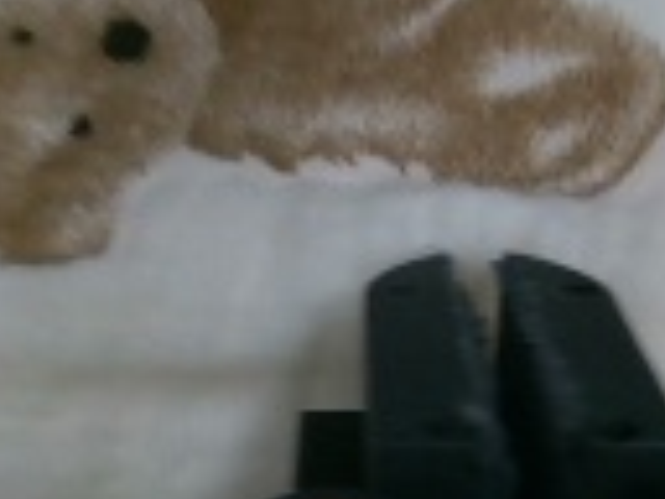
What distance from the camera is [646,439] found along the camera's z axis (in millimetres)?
74

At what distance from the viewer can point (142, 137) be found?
11.1 centimetres

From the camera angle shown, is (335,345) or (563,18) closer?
(335,345)

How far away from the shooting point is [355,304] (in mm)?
104

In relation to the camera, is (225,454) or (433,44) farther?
(433,44)

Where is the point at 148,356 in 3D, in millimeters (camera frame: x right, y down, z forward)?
(-16, 9, 99)

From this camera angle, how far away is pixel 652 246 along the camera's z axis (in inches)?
4.44

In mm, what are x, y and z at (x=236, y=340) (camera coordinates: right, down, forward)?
(-8, 8, 101)

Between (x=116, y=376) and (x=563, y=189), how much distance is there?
0.158 feet

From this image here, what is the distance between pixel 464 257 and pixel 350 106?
0.02 meters

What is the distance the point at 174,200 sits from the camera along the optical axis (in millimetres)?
107

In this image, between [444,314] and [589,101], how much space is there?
0.124ft

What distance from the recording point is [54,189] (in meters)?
0.11

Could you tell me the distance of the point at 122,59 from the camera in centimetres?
11.5

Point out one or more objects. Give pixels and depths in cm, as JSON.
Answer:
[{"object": "printed bear", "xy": [277, 75], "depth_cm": 11.6}]

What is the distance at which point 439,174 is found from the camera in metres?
0.11
